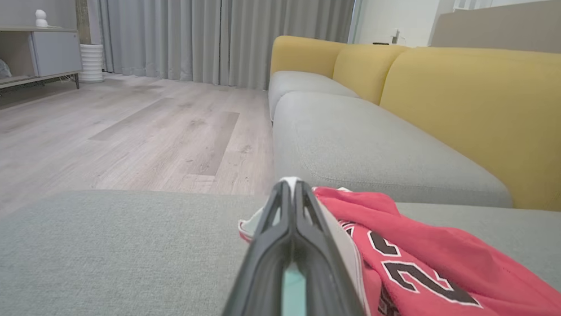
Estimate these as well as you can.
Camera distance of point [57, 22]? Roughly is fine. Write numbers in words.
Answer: two hundred fifty-seven centimetres
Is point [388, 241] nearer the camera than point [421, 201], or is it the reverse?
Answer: point [388, 241]
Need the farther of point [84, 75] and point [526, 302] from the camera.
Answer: point [84, 75]
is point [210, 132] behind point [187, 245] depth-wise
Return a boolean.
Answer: true
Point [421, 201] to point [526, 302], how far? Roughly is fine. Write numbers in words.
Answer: thirty-nine centimetres
